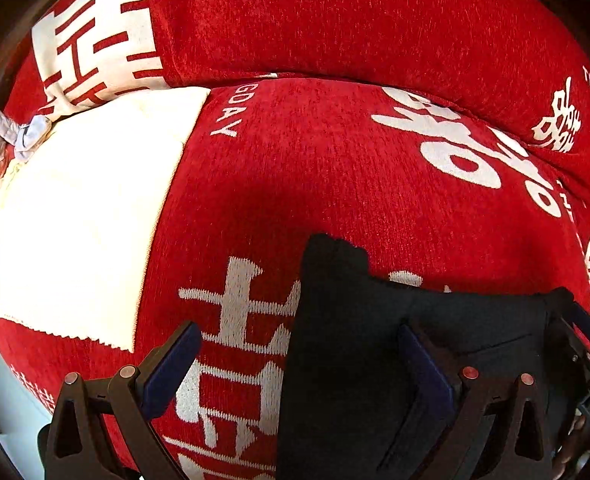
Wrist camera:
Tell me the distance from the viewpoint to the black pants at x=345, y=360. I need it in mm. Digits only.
109

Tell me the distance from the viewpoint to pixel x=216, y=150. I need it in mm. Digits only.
196

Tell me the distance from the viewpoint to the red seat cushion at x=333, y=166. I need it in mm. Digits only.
182

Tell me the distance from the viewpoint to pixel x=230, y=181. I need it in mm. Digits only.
176

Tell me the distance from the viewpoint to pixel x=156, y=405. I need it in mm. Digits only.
59

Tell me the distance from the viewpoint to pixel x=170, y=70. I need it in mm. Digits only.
238

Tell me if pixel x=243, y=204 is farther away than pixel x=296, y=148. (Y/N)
N

